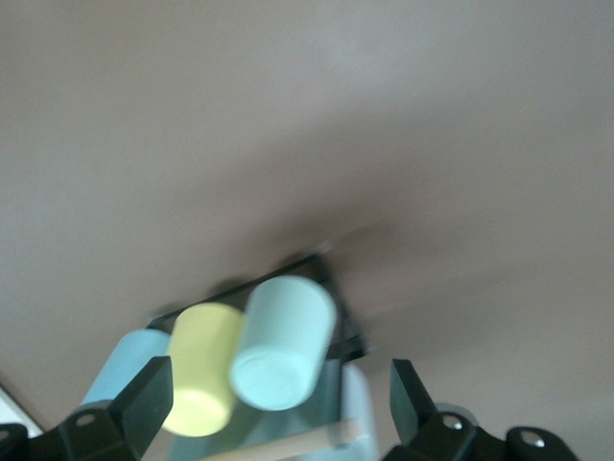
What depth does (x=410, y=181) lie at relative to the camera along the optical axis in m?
0.36

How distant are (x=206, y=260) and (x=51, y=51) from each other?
248 millimetres

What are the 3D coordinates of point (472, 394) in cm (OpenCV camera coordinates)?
(19.5, 19.4, 44.0)

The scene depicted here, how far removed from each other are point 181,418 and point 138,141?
25.9 cm

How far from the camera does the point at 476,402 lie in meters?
0.44

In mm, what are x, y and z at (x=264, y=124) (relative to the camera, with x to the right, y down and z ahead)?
(-43, -102, 353)

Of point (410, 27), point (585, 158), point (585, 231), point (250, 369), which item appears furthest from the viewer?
point (585, 231)

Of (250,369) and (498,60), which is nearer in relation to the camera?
(250,369)

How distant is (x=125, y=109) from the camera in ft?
1.18

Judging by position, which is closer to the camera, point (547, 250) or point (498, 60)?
point (498, 60)

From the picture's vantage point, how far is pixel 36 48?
1.138 feet

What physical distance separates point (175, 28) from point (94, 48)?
8.1 cm

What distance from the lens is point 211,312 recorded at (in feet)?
1.06

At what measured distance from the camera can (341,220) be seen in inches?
14.93

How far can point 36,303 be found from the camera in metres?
0.45

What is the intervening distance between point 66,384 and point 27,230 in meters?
0.22

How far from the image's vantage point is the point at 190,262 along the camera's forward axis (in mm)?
410
